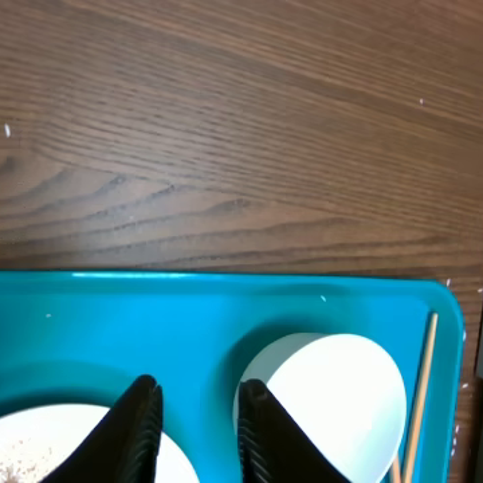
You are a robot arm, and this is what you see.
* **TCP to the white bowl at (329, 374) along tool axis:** 13.3 cm
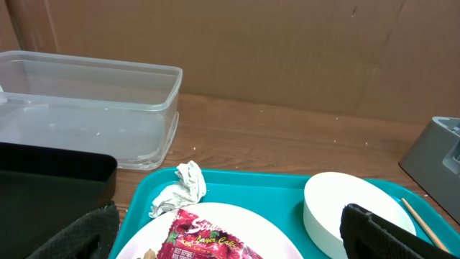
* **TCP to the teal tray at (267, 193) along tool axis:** 18.7 cm
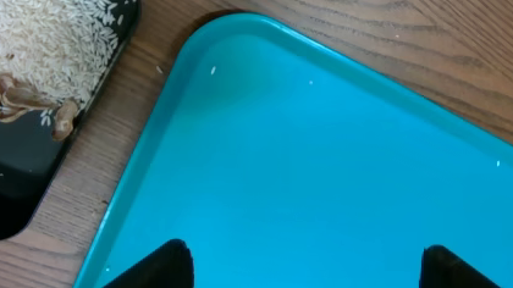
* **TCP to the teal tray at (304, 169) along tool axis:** 19.0 cm
